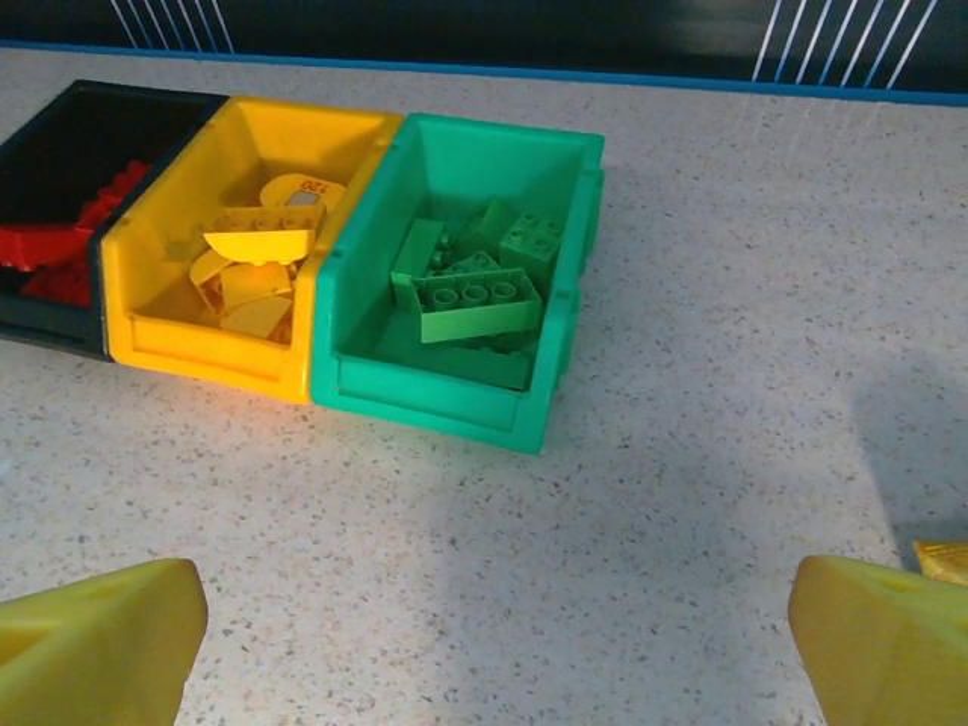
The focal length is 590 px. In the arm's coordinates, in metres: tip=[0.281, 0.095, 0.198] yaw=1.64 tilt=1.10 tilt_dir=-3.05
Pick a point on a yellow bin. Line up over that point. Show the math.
Yellow bin: at (212, 345)
Where the gripper would land: (514, 722)
Error right in the picture ≈ -0.152 m
Error up in the picture ≈ 0.166 m
Picture right, in the arm's axes = (cos(yaw), sin(yaw)) = (cos(1.64), sin(1.64)) = (-0.069, 0.998)
Picture up, in the arm's axes = (-sin(yaw), cos(yaw)) = (-0.998, -0.069)
Move = error right × picture right + error up × picture up = -0.152 × (-0.069, 0.998) + 0.166 × (-0.998, -0.069) = (-0.155, -0.163) m
Goal = tip + move = (0.281, 0.095) + (-0.155, -0.163) = (0.126, -0.068) m
Length of the move = √((-0.155)² + (-0.163)²) = 0.225 m
Already lined up (within 0.02 m)? 0.225 ≥ 0.02, so no
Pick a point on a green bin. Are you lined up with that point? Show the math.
Green bin: at (439, 397)
Where the gripper would land: (514, 722)
Error right in the picture ≈ -0.032 m
Error up in the picture ≈ 0.134 m
Picture right, in the arm's axes = (cos(yaw), sin(yaw)) = (cos(1.64), sin(1.64)) = (-0.069, 0.998)
Picture up, in the arm's axes = (-sin(yaw), cos(yaw)) = (-0.998, -0.069)
Move = error right × picture right + error up × picture up = -0.032 × (-0.069, 0.998) + 0.134 × (-0.998, -0.069) = (-0.132, -0.041) m
Goal = tip + move = (0.281, 0.095) + (-0.132, -0.041) = (0.149, 0.054) m
Length of the move = √((-0.132)² + (-0.041)²) = 0.138 m
Lined up (within 0.02 m)? 0.138 ≥ 0.02, so no
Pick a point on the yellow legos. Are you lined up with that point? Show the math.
Yellow legos: at (250, 265)
Where the gripper would land: (514, 722)
Error right in the picture ≈ -0.149 m
Error up in the picture ≈ 0.231 m
Picture right, in the arm's axes = (cos(yaw), sin(yaw)) = (cos(1.64), sin(1.64)) = (-0.069, 0.998)
Picture up, in the arm's axes = (-sin(yaw), cos(yaw)) = (-0.998, -0.069)
Move = error right × picture right + error up × picture up = -0.149 × (-0.069, 0.998) + 0.231 × (-0.998, -0.069) = (-0.220, -0.165) m
Goal = tip + move = (0.281, 0.095) + (-0.220, -0.165) = (0.061, -0.070) m
Length of the move = √((-0.220)² + (-0.165)²) = 0.275 m
Lined up (within 0.02 m)? 0.275 ≥ 0.02, so no
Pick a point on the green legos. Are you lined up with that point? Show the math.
Green legos: at (477, 295)
Where the gripper would land: (514, 722)
Error right in the picture ≈ -0.014 m
Error up in the picture ≈ 0.193 m
Picture right, in the arm's axes = (cos(yaw), sin(yaw)) = (cos(1.64), sin(1.64)) = (-0.069, 0.998)
Picture up, in the arm's axes = (-sin(yaw), cos(yaw)) = (-0.998, -0.069)
Move = error right × picture right + error up × picture up = -0.014 × (-0.069, 0.998) + 0.193 × (-0.998, -0.069) = (-0.192, -0.027) m
Goal = tip + move = (0.281, 0.095) + (-0.192, -0.027) = (0.089, 0.068) m
Length of the move = √((-0.192)² + (-0.027)²) = 0.194 m
Lined up (within 0.02 m)? 0.194 ≥ 0.02, so no
